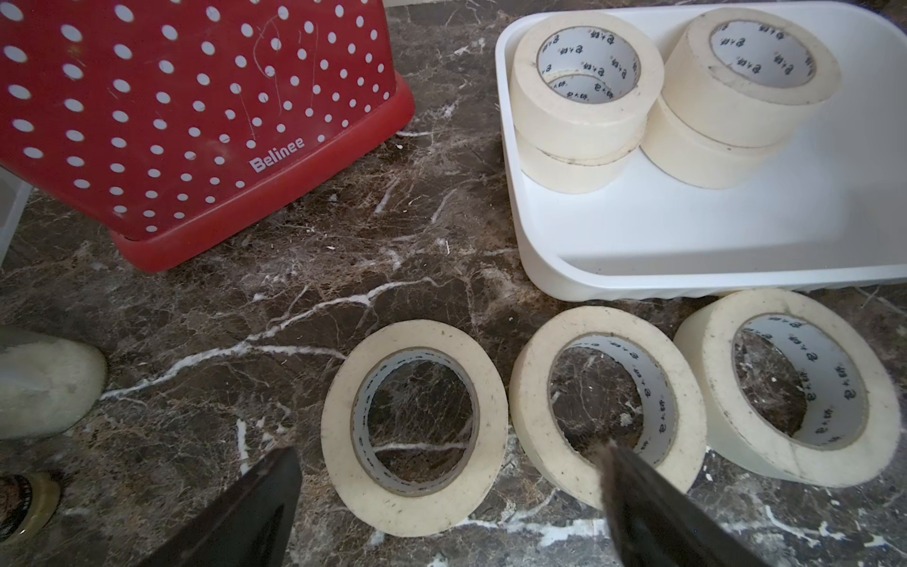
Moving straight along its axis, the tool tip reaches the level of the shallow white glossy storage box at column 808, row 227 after 21.0 centimetres.
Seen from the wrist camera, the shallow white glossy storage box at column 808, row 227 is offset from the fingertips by 31.8 centimetres right.
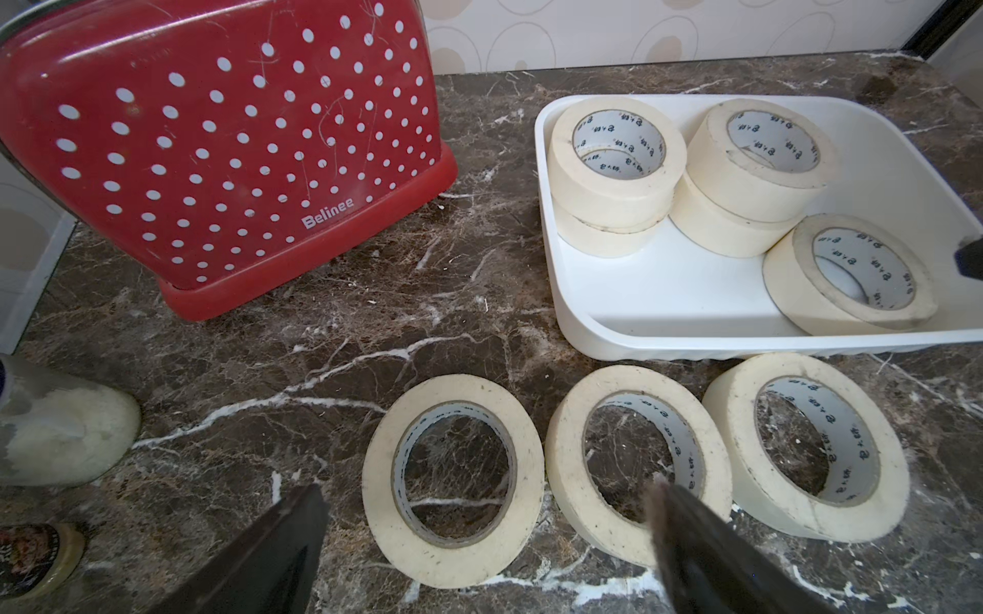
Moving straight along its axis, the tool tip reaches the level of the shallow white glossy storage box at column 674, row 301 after 22.5 centimetres.
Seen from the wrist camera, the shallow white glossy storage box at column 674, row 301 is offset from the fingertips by 17.3 centimetres right.
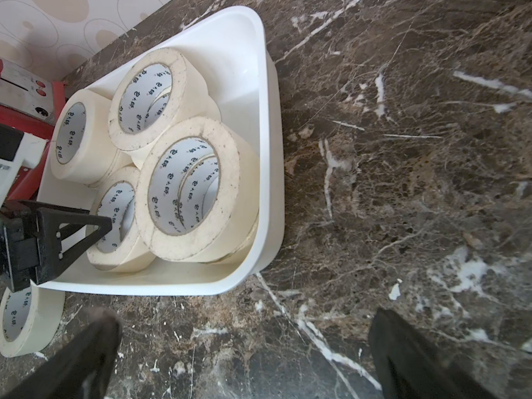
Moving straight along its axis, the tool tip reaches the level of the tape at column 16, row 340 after 16.3 centimetres.
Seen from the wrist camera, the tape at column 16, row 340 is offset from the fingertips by 32.2 centimetres left.
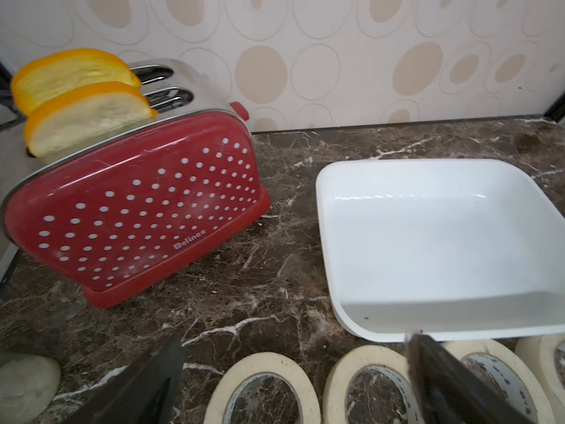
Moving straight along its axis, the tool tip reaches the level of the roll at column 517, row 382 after 9.4 centimetres.
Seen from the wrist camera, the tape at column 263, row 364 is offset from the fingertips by 3.5 centimetres left.
